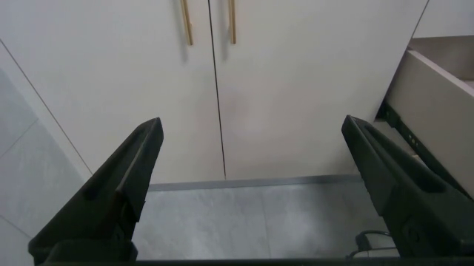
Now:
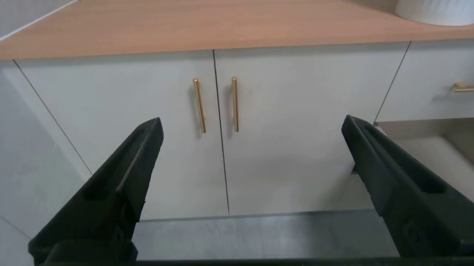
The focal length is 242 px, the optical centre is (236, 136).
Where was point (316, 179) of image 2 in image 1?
[330, 129]
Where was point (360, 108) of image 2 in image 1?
[391, 15]
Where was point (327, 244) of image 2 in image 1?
[341, 214]
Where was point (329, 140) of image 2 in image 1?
[350, 68]
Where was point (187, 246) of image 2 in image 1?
[176, 218]
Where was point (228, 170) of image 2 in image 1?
[223, 112]
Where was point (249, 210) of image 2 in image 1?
[249, 174]
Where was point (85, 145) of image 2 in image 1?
[39, 68]
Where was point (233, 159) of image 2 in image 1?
[229, 95]
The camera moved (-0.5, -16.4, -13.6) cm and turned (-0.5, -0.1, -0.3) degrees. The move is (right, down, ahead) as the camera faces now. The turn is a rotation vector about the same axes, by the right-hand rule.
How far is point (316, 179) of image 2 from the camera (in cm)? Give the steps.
Same point in image 1: (330, 129)
Lens distortion: small
Corrected for the turn = (330, 129) rotated by (0.5, 0.1, 0.3) degrees = (331, 127)
Parallax in y = 127 - 179 = -52 px
Pixels from centre = 127 - 136 = -9 px
Depth = (focal length * move down - pixels from centre * move ahead) / parallax = (242 * (-16.4) - (-9) * (-13.6)) / (-52) = (-3968.8 - 122.4) / (-52) = -4091.2 / (-52) = 78.7 cm
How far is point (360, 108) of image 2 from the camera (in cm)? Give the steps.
Same point in image 1: (391, 15)
Lens distortion: small
Corrected for the turn = (391, 15) rotated by (0.5, 0.1, 0.3) degrees = (393, 13)
Parallax in y = 13 - 108 = -95 px
Pixels from centre = 13 - 136 = -123 px
Depth = (focal length * move down - pixels from centre * move ahead) / parallax = (242 * (-16.4) - (-123) * (-13.6)) / (-95) = (-3968.8 - 1672.8) / (-95) = -5641.6 / (-95) = 59.4 cm
